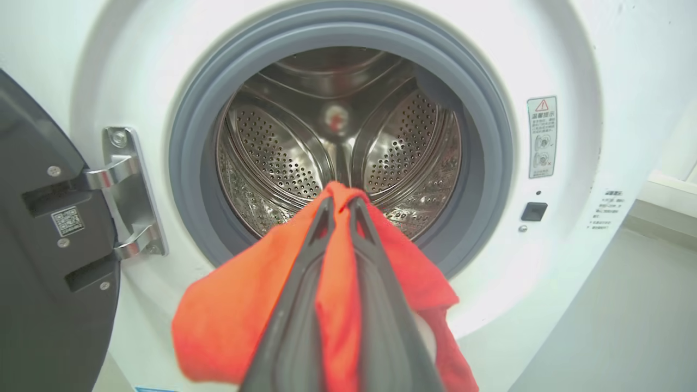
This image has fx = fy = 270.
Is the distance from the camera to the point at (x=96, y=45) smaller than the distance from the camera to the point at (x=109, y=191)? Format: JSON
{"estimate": true}
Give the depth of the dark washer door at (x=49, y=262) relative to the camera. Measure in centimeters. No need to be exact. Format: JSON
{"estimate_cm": 19}
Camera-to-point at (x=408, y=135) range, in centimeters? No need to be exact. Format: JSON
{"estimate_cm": 66}
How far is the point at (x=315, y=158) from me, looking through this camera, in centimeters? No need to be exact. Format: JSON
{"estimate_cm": 68}
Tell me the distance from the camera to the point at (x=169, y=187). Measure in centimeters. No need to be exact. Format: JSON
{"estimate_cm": 26}
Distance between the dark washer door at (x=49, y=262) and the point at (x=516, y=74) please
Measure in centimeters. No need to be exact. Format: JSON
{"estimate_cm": 41}
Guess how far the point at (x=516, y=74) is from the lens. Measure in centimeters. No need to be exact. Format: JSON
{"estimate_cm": 22}
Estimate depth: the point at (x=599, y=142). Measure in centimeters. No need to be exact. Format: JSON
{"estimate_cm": 23}
